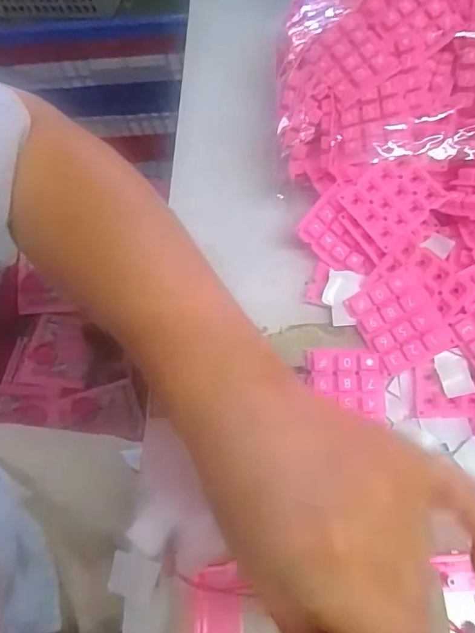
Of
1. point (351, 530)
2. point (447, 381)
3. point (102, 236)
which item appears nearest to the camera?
point (351, 530)

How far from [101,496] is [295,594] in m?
0.27

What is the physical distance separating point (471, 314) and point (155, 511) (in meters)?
0.23

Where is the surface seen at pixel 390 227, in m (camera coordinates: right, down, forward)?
(0.105, -0.062, 0.315)

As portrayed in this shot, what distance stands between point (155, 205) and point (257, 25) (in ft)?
1.06

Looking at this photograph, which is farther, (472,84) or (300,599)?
(472,84)

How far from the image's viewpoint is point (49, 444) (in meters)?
0.44

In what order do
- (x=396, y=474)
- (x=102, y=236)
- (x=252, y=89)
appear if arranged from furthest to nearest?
(x=252, y=89)
(x=102, y=236)
(x=396, y=474)

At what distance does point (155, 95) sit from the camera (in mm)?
1067

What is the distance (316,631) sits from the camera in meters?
0.18

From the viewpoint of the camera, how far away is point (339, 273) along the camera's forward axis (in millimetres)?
327

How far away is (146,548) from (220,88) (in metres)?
0.38

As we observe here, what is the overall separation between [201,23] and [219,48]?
0.04m

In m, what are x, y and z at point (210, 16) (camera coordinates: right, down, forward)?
(-0.029, -0.324, 0.494)

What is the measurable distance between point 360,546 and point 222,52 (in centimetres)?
46.2

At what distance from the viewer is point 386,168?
315 millimetres

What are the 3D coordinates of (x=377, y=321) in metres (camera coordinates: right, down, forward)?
(0.092, 0.002, 0.307)

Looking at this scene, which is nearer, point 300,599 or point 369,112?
point 300,599

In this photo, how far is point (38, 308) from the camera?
3.568 feet

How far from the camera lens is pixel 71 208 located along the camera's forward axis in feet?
0.85

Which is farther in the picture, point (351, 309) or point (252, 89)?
point (252, 89)

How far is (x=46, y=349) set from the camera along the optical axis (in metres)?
1.06

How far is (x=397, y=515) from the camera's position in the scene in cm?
16.3
